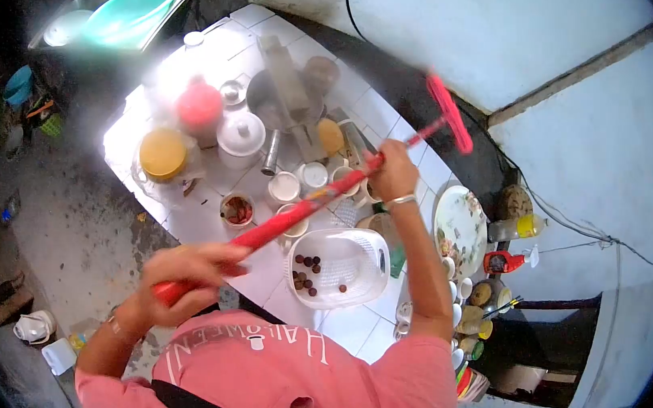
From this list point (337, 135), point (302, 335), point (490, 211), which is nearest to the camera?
point (302, 335)

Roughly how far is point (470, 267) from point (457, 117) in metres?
0.561

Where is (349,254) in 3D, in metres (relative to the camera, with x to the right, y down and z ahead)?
(0.059, 0.132, 0.629)

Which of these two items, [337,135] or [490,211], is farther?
[490,211]

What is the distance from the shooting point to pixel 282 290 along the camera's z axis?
0.551 meters

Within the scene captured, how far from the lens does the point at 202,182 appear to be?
0.522m

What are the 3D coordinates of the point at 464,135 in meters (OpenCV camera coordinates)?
(0.525, -0.250, 0.803)

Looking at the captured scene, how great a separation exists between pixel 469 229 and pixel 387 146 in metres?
0.662

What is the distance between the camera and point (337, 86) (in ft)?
2.327

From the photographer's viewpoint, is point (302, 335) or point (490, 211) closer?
point (302, 335)

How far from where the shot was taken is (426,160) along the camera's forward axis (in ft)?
2.705

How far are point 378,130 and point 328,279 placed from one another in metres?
0.482

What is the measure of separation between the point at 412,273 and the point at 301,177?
0.308 metres

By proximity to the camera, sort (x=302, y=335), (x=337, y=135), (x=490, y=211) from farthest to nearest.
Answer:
1. (x=490, y=211)
2. (x=337, y=135)
3. (x=302, y=335)

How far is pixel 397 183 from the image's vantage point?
0.384 meters

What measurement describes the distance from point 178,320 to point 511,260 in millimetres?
1018

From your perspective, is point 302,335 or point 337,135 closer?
point 302,335

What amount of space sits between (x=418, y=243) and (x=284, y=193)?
0.958 ft

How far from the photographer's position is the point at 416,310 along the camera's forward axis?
1.188 feet

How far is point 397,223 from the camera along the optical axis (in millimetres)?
388

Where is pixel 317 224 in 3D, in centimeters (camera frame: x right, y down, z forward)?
(-2.3, 5.2, 61.0)

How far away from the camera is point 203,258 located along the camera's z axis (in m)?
0.189

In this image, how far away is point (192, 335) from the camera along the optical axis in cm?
22.0
